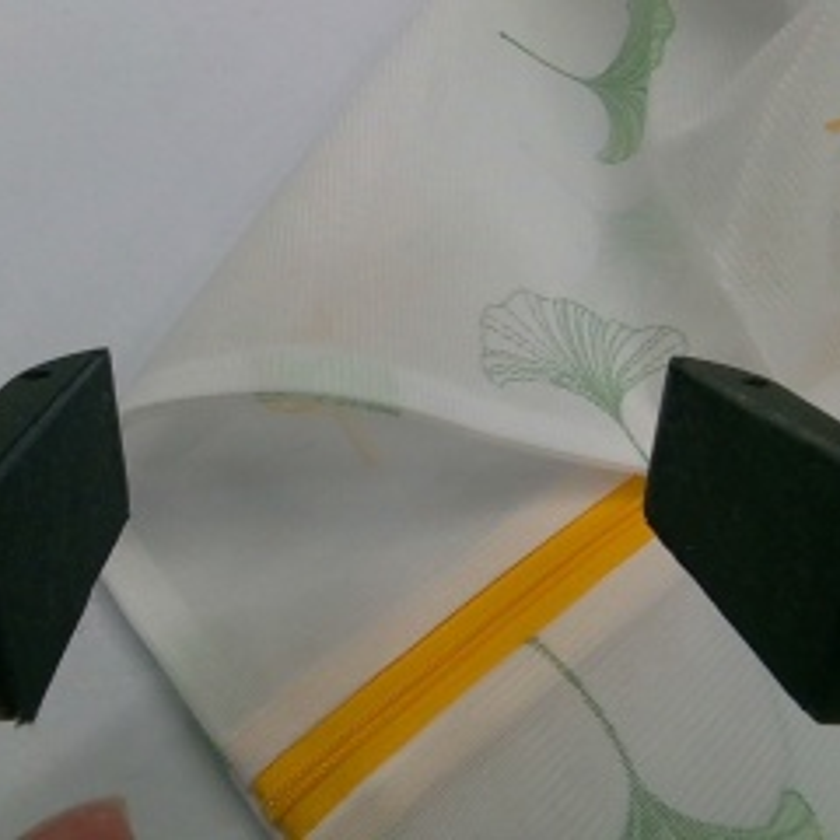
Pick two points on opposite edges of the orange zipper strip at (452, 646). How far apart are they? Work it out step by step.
Actual span ~ 1.1 cm
Edge pixels: (437, 629), (478, 676)
Span in the image = sqrt((478 - 437)**2 + (676 - 629)**2) = 62 px
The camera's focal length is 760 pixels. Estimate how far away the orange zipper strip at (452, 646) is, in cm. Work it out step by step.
Distance from the camera = focal length * actual span / span in the image = 760 * 1.1 / 62 = 13.5 cm
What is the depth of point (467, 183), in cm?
20.6
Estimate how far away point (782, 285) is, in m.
0.183
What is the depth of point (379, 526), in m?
0.158
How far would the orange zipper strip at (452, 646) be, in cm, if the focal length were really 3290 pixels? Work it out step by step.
Distance from the camera = focal length * actual span / span in the image = 3290 * 1.1 / 62 = 58.4 cm
